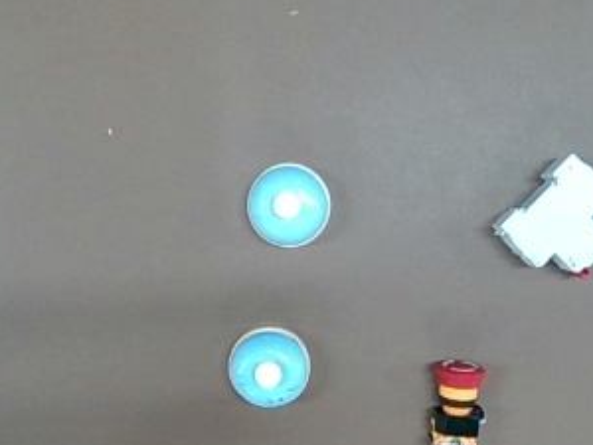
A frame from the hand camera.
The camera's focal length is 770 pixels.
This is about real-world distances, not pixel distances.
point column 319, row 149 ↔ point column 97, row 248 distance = 19.1 centimetres
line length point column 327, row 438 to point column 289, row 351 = 8.6 centimetres
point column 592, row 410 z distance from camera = 59.2 centimetres
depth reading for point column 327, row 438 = 60.3 centimetres
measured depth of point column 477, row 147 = 59.5 centimetres
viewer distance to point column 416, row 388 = 59.9 centimetres
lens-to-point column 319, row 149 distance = 60.1 centimetres
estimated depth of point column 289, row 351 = 57.6 centimetres
